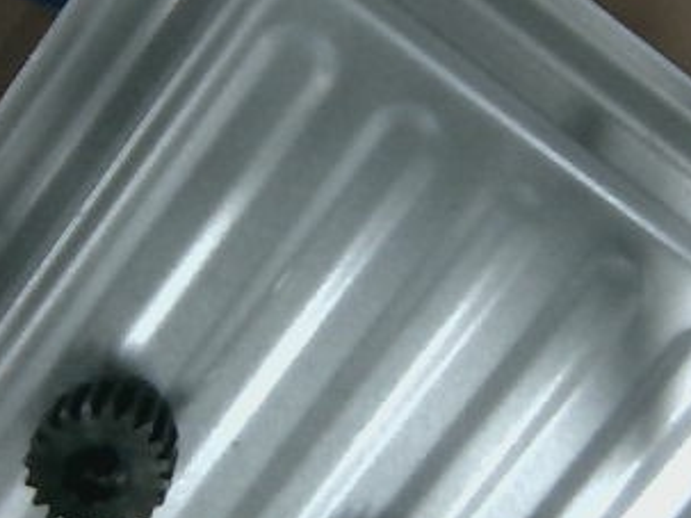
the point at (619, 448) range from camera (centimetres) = 17.3
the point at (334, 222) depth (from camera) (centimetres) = 16.4
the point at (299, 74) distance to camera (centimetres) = 15.9
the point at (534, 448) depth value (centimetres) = 17.3
